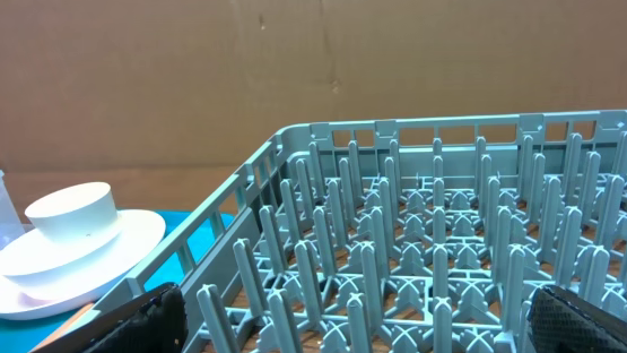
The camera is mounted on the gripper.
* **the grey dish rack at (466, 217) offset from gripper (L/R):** right 120 millimeters
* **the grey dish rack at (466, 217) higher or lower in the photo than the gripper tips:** higher
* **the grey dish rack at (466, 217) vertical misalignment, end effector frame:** down 151 millimeters
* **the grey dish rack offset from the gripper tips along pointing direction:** 284 millimeters
